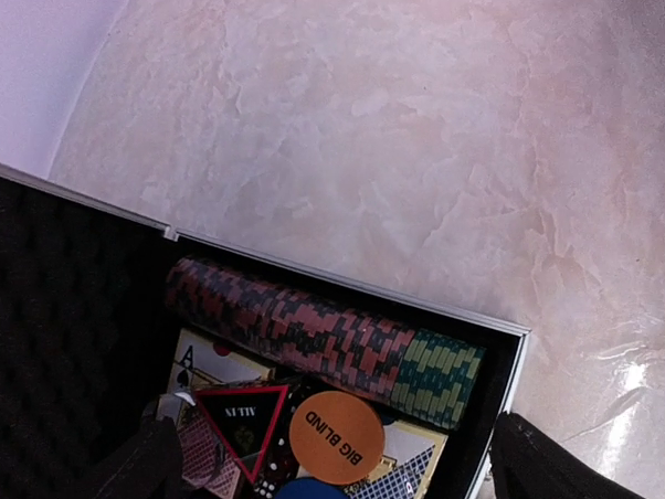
From the viewpoint of this photo, the spot at (179, 180) is 11 inches away.
In the real scene, the spot at (566, 359) and the spot at (482, 348) are separated by 2 inches, point to point.
The scene depth at the spot at (482, 348) is 6 inches.
